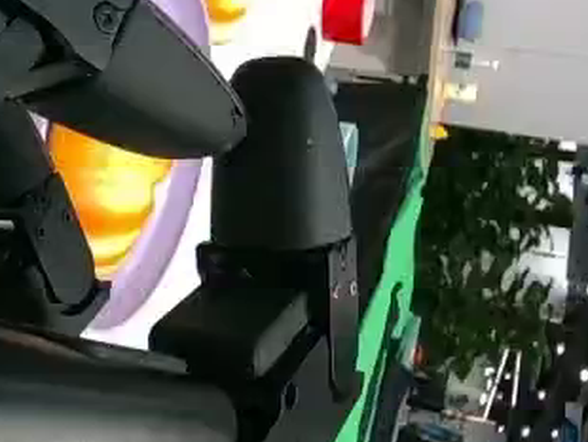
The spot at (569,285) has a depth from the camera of 493 centimeters.
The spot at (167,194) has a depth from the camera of 46 centimeters.
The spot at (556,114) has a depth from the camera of 260 centimeters.
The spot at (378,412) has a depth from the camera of 141 centimeters.
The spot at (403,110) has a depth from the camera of 127 centimeters.
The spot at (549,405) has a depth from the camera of 507 centimeters.
